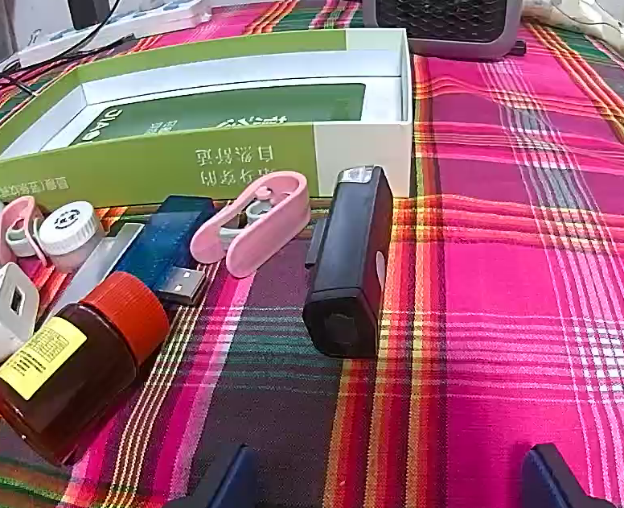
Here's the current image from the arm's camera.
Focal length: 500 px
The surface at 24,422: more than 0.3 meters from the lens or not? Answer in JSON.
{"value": false}
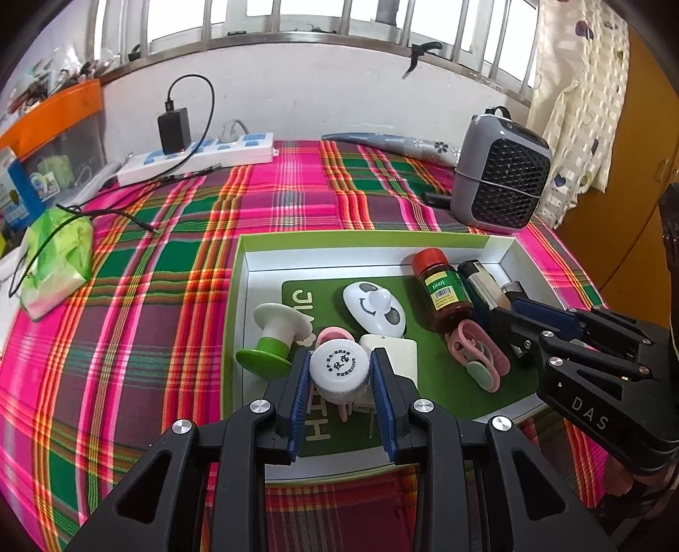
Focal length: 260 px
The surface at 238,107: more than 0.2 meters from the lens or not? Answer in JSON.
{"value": true}
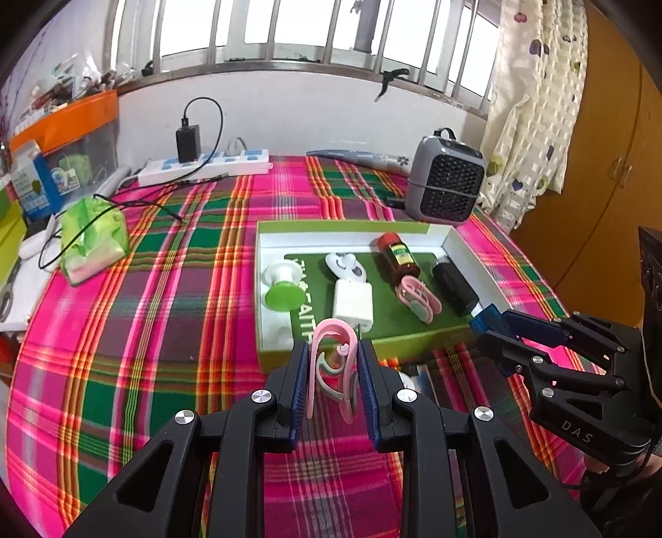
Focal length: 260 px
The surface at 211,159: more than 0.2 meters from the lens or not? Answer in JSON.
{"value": true}
